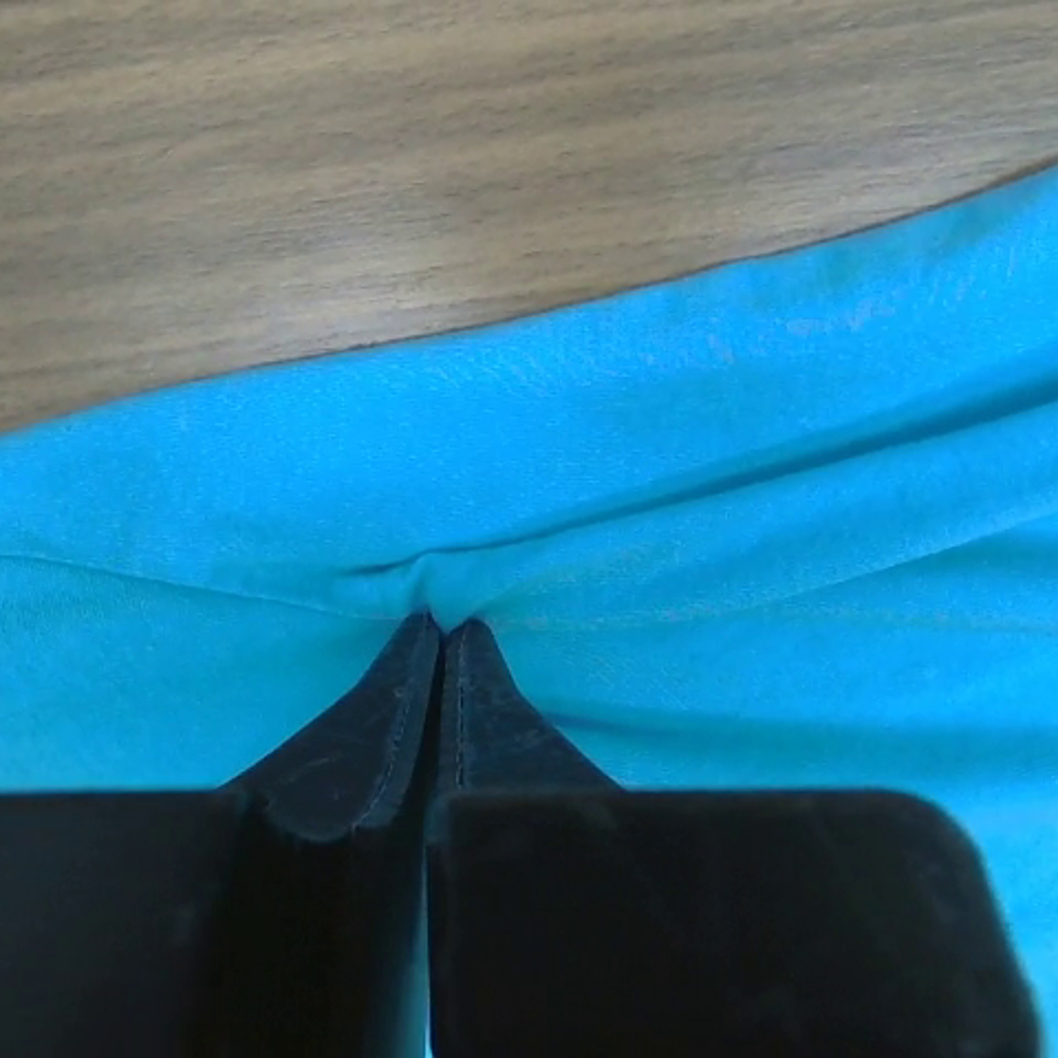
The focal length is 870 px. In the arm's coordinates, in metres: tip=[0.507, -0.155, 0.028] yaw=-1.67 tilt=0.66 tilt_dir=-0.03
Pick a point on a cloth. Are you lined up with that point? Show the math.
Cloth: at (816, 516)
Going straight down, the gripper lands at: (451, 625)
Offset right in the image ≈ 0.062 m
Offset up in the image ≈ 0.021 m
Image right, in the arm's axes = (cos(yaw), sin(yaw)) = (cos(-1.67), sin(-1.67)) = (-0.099, -0.995)
Image up, in the arm's axes = (-sin(yaw), cos(yaw)) = (0.995, -0.099)
Move = offset right · image right + offset up · image up = 0.062 · (-0.099, -0.995) + 0.021 · (0.995, -0.099) = (0.015, -0.064) m
Target = tip + move = (0.507, -0.155) + (0.015, -0.064) = (0.522, -0.219) m
Length of the move = √(0.015² + (-0.064)²) = 0.066 m
Lined up (within 0.02 m)? 0.066 ≥ 0.02, so no
